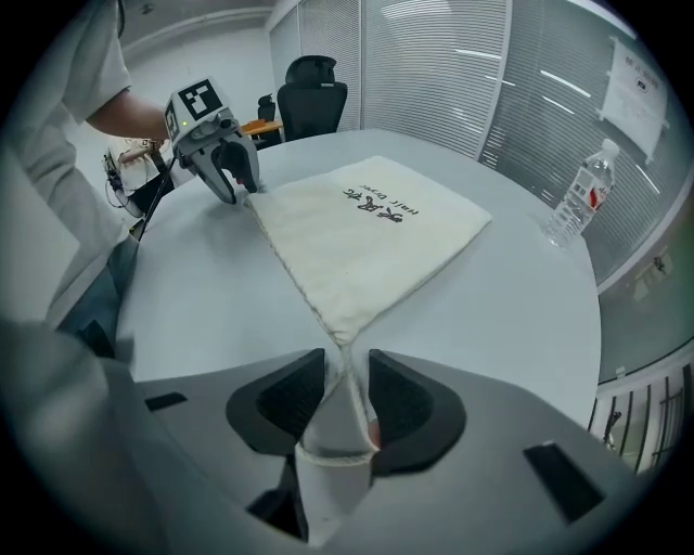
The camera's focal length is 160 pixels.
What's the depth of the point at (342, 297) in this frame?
13.2 centimetres
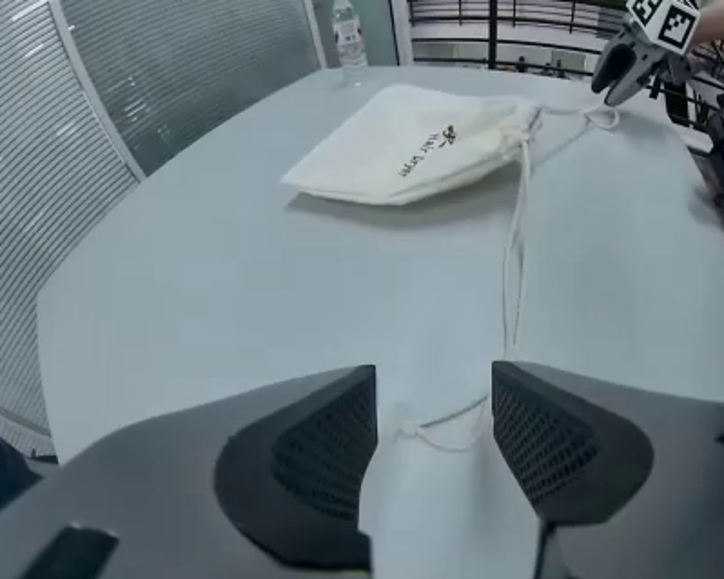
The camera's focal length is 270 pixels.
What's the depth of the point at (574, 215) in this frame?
19.2 centimetres
